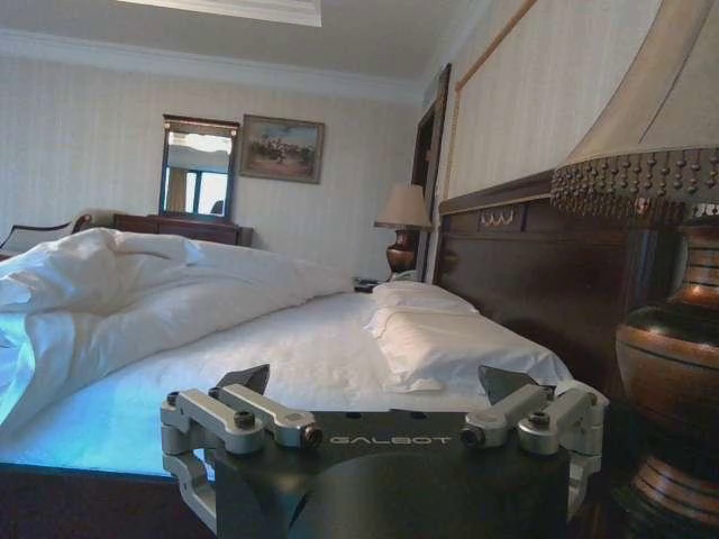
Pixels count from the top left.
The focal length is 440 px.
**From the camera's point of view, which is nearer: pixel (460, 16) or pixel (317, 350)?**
Pixel (317, 350) is closer to the camera.

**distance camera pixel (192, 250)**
1.42 meters.

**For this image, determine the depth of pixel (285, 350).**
It's 1.23 meters away.

